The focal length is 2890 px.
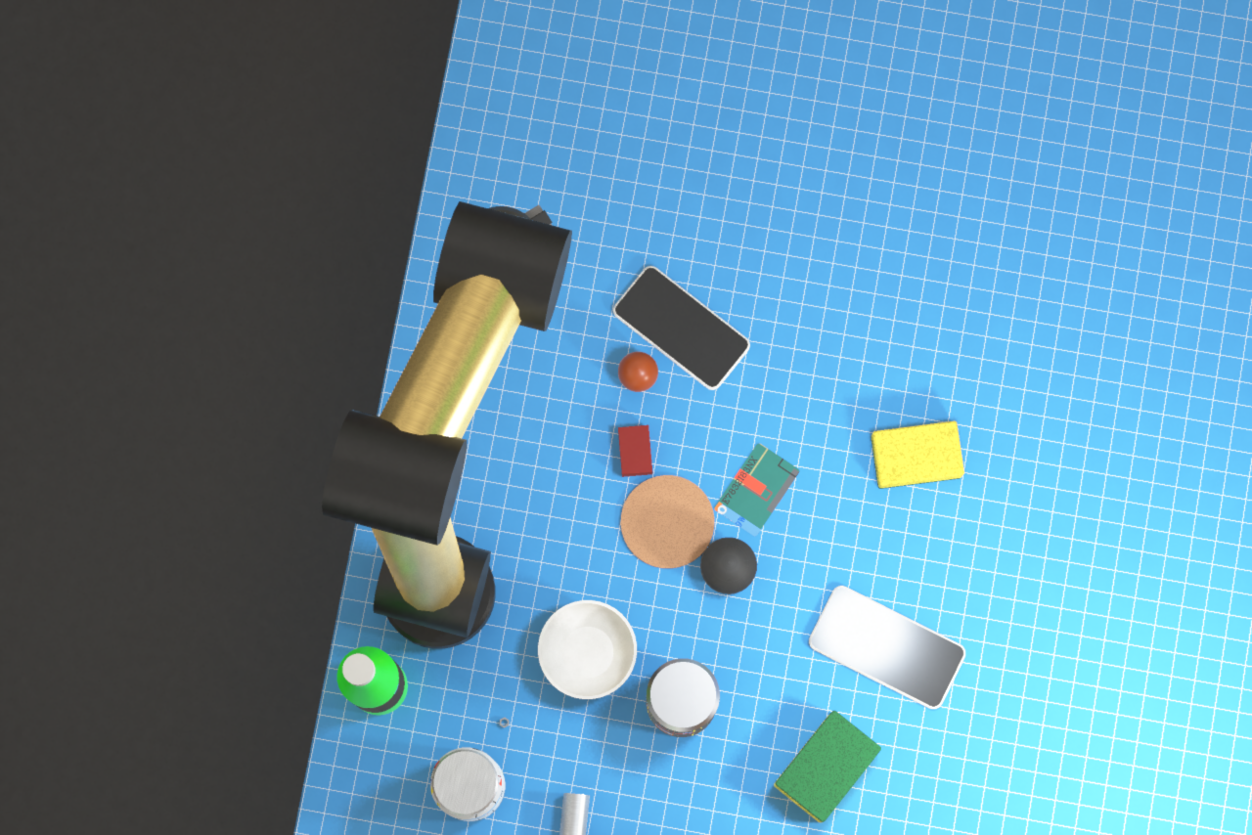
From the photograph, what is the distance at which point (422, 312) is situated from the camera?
3084mm

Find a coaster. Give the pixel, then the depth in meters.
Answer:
(667, 521), 3.042 meters

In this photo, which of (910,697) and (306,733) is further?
(306,733)

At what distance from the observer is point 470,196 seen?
3.105 m

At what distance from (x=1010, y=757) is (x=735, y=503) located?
1.280ft

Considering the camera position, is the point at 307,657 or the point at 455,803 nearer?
the point at 455,803

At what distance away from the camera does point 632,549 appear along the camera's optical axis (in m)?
3.037

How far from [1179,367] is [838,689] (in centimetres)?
50.1

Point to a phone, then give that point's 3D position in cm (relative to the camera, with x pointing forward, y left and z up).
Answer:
[681,328], at (307.2, -5.9, 9.5)

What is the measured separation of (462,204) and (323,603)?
1.307 m

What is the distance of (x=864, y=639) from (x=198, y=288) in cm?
114.6

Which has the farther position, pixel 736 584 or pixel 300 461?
pixel 300 461

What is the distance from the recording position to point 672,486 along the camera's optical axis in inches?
120.01

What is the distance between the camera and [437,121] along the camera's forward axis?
3.118 metres

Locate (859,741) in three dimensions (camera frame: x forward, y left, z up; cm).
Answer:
(296.7, -23.9, -33.3)

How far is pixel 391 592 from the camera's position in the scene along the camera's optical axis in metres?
2.892

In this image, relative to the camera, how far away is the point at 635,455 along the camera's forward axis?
9.966 feet

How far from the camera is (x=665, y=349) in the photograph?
306.8 cm

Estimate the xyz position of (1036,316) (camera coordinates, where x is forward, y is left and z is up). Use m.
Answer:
(3.081, -0.437, 0.108)
